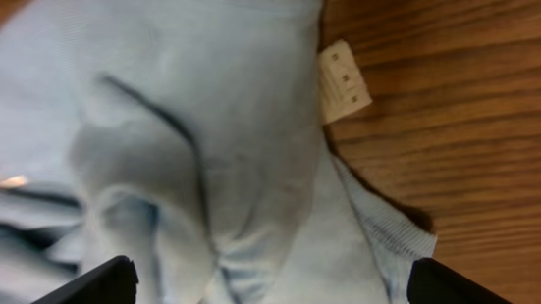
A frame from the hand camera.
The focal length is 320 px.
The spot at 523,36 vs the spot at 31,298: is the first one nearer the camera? yes
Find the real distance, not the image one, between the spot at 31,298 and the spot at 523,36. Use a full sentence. distance from the spot at 31,298 to the spot at 523,36 is roughly 0.248 metres
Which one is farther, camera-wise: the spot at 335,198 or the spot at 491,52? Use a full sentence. Measured from the camera, the farther of the spot at 335,198 and the spot at 491,52 is the spot at 335,198.
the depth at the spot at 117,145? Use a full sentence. In camera coordinates, the spot at 117,145 has a depth of 0.126 metres.
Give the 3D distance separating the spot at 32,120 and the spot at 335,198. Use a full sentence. Measured in 3D, the distance from the spot at 32,120 to the spot at 335,198 is 0.136 metres.
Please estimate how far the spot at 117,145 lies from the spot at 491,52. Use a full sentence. Measured point to point, the spot at 117,145 and the spot at 491,52 are 0.139 metres apart.
